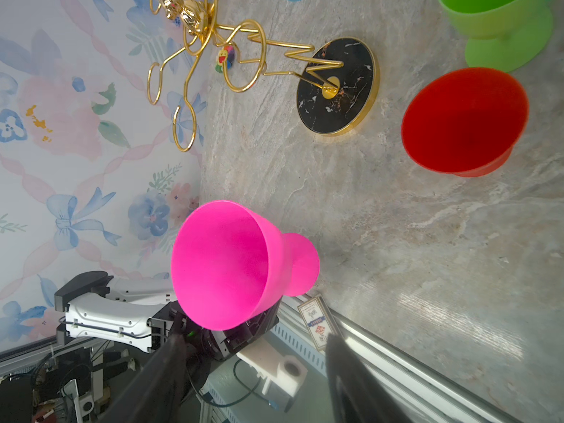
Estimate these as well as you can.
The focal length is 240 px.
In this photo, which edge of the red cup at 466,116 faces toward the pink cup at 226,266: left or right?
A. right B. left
B
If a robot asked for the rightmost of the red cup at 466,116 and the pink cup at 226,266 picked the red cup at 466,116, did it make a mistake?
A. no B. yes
A
